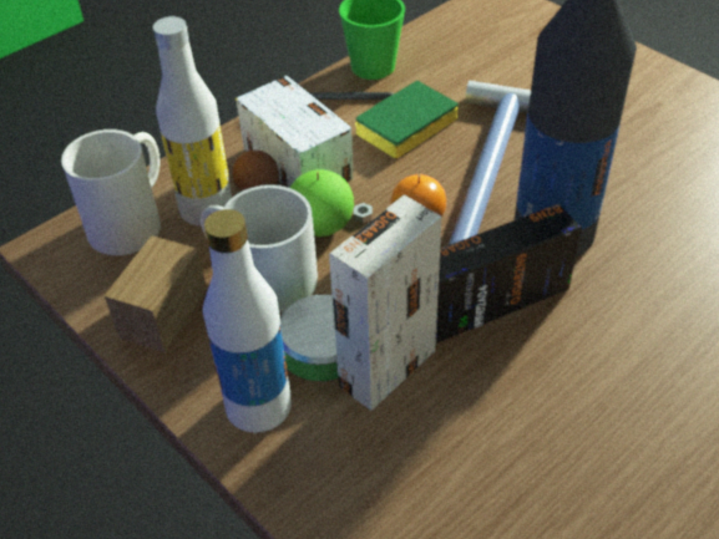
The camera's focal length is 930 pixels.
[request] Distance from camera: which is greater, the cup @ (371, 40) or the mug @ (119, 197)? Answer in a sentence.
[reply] The more distant is the cup.
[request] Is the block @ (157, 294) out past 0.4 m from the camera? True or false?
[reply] True.
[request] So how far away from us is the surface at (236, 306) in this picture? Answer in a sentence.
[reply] I'd estimate 0.721 m.
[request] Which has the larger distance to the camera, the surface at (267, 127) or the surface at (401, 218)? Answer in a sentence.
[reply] The surface at (267, 127) is deeper.
